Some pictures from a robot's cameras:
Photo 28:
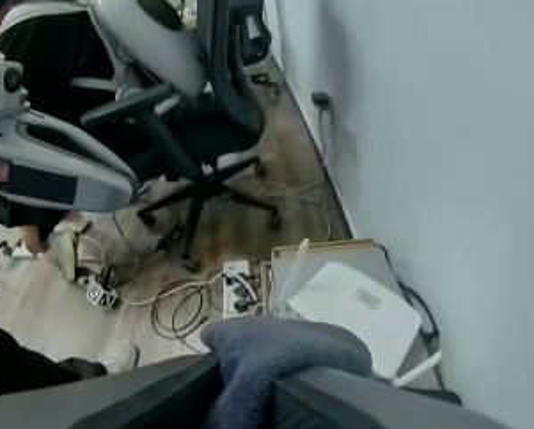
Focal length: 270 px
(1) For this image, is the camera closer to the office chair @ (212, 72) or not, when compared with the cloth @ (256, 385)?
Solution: no
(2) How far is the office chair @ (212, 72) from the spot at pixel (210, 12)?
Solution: ~15.9 cm
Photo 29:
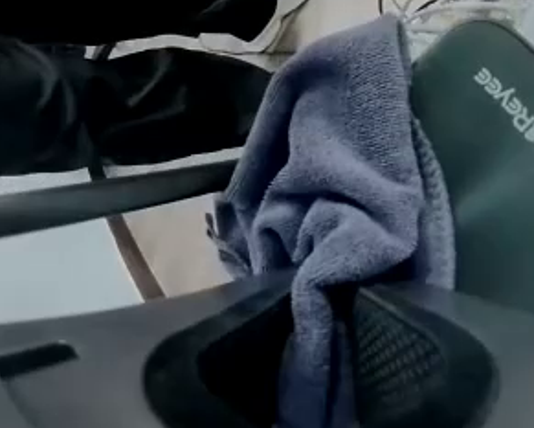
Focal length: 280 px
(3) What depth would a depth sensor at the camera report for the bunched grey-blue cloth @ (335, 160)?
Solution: ~9.9 cm
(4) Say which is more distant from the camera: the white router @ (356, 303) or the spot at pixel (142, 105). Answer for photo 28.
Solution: the spot at pixel (142, 105)
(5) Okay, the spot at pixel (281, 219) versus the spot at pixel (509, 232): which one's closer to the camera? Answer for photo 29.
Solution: the spot at pixel (509, 232)
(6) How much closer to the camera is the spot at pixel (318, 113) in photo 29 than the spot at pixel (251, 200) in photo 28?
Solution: 99.5 cm
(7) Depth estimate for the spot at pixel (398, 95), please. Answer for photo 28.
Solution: ~45.6 cm
